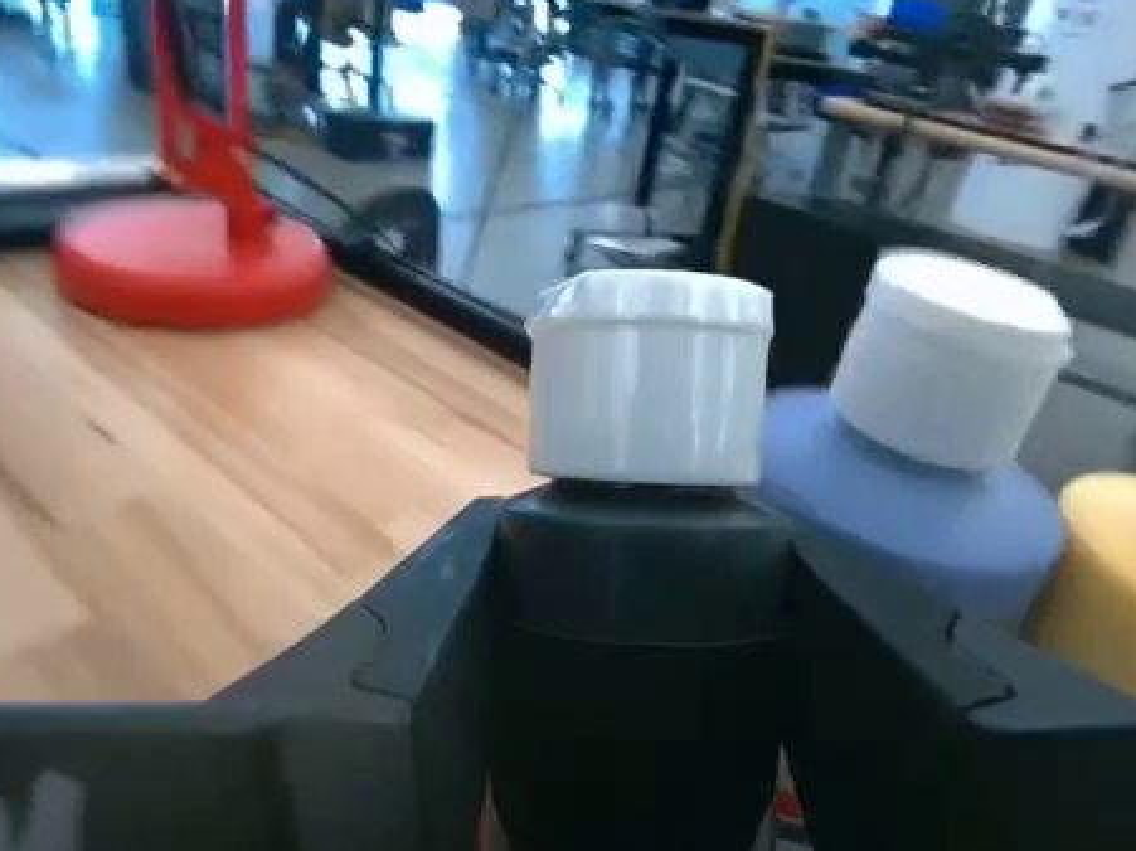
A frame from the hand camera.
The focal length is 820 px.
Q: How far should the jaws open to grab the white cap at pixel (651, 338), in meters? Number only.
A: 0.024
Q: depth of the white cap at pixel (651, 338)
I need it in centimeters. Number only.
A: 8.1
